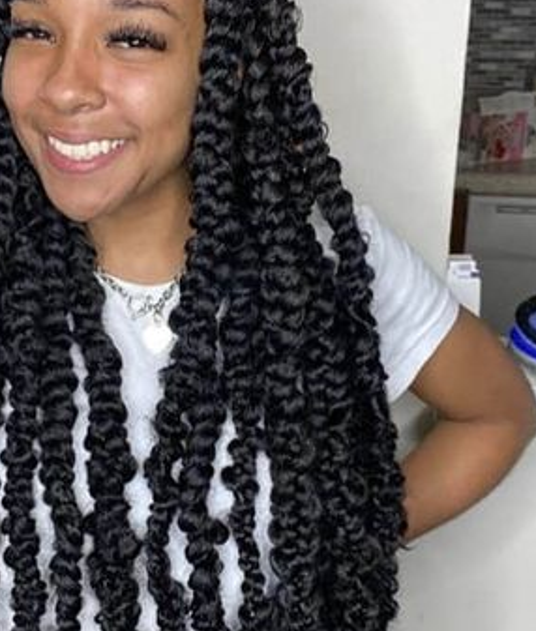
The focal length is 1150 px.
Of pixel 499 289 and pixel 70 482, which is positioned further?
pixel 499 289

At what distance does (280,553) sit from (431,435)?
0.22 meters

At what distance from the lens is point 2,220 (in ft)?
2.69

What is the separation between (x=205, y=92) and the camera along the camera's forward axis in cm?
75

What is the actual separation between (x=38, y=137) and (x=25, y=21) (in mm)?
73

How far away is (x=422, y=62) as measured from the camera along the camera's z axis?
0.97 meters

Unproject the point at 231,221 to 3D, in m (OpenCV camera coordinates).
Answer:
(-0.03, -0.06, 0.79)

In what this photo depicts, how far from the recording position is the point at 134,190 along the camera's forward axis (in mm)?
765

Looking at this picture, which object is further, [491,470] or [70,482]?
[491,470]

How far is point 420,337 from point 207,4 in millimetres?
315

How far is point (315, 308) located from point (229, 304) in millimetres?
64

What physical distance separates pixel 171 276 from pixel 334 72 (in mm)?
253

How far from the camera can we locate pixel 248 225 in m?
0.82

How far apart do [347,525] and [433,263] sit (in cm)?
28

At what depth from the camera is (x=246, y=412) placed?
812 mm

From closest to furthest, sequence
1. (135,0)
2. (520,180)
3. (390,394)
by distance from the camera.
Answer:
(135,0), (390,394), (520,180)

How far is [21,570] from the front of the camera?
0.81m

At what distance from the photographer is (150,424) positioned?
0.82m

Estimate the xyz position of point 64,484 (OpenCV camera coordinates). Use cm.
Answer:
(-14, 12, 80)

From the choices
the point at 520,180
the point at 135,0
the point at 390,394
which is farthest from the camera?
the point at 520,180

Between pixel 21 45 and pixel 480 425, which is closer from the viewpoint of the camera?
pixel 21 45

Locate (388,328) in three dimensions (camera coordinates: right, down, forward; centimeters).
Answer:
(9, 1, 91)

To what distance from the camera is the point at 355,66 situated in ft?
3.21
